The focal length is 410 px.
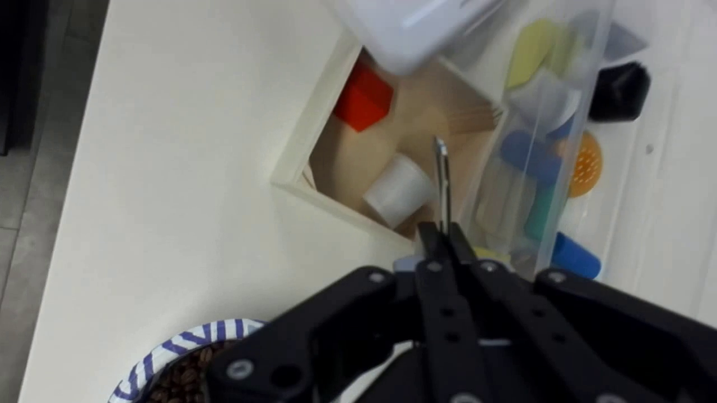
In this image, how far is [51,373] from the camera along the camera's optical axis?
0.265m

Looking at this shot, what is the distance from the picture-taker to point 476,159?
0.320 m

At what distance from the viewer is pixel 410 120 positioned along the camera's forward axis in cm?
35.4

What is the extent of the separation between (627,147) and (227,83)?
447 mm

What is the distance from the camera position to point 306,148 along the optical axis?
10.09 inches

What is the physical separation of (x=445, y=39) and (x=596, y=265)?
29.8 centimetres

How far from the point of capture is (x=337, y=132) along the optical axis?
327 millimetres

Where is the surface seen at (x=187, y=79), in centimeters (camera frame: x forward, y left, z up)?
(28.2, 11.9, 8.5)

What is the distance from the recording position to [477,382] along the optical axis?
0.073 metres

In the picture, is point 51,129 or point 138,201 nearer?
point 138,201

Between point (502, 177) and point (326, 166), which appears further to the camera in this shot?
point (502, 177)

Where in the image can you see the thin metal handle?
[442,179]

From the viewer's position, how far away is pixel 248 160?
11.94 inches

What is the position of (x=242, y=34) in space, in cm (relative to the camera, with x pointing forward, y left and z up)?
(29.3, 8.5, 12.0)

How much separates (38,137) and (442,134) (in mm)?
1015

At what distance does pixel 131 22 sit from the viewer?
0.266m

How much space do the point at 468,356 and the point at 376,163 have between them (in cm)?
27.0

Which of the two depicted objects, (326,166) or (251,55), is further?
(326,166)
